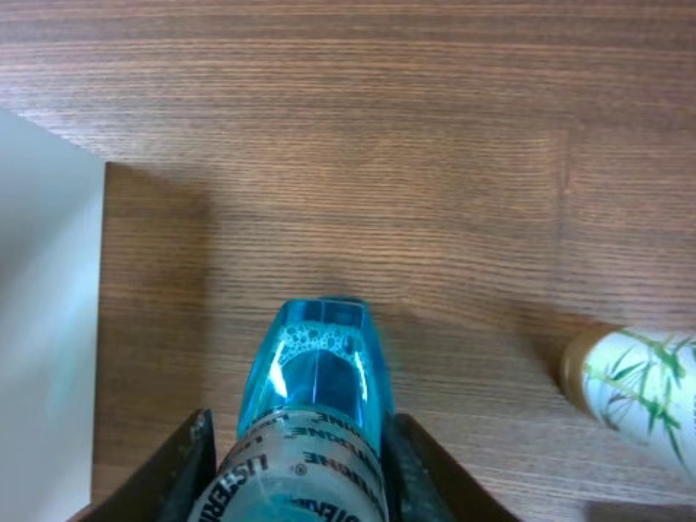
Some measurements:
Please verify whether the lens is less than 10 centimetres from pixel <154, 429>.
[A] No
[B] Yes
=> A
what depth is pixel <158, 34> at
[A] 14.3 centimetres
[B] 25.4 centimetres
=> B
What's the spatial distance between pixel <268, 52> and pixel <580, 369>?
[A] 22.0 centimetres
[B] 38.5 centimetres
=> A
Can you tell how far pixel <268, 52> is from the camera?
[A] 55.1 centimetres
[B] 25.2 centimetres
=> B
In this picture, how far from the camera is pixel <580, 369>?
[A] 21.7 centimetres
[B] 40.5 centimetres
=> A
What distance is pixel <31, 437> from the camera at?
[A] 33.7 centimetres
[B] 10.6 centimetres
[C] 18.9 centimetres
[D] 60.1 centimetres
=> C
